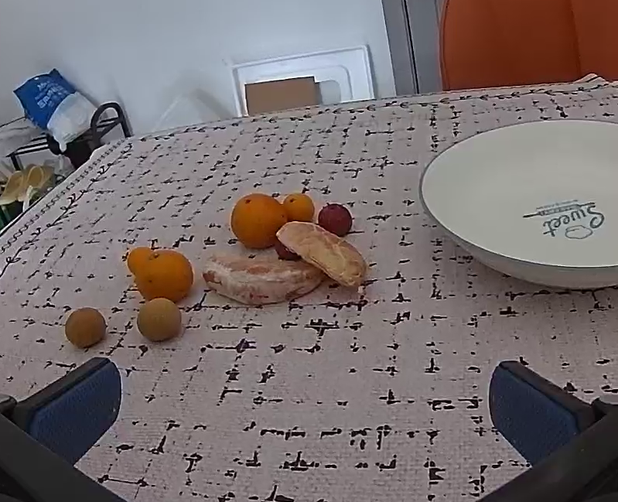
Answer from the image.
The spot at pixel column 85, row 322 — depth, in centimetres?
35.5
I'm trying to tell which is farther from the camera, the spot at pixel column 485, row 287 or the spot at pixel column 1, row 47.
spot at pixel column 1, row 47
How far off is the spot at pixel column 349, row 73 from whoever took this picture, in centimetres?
183.1
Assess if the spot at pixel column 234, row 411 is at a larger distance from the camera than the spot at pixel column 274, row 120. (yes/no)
no
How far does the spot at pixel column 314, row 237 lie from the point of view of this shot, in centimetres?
36.8
